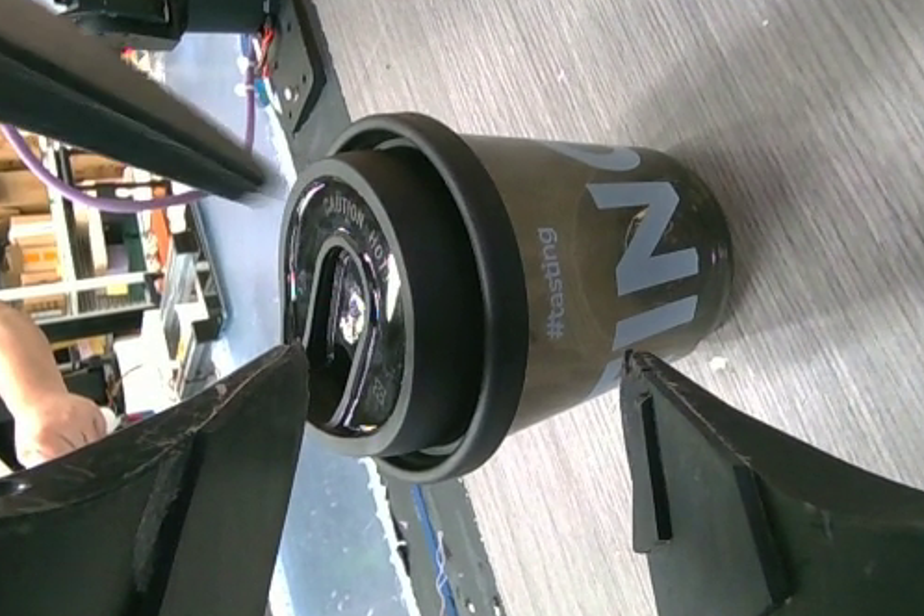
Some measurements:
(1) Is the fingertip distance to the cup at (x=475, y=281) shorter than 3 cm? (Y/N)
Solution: Y
